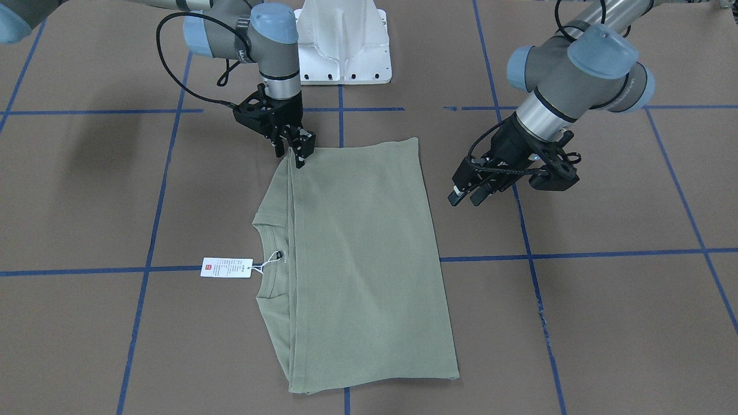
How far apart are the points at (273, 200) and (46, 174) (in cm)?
50.8
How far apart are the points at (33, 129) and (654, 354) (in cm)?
143.3
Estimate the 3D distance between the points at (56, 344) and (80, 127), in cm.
50.1
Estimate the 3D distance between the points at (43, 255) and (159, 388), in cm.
37.8
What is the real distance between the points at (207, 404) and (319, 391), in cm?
20.0
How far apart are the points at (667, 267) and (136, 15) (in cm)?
147.0
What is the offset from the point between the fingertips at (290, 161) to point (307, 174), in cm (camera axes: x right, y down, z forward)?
3.8, 3.1, -0.6
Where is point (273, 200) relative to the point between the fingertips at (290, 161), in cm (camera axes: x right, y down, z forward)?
-3.3, 9.1, -3.3
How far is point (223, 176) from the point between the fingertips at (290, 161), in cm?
15.6
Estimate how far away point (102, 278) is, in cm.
79.9
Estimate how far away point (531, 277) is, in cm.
84.3
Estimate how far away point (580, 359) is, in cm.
77.6
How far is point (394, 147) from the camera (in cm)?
93.6
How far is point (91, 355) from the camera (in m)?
0.738
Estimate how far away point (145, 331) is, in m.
0.759
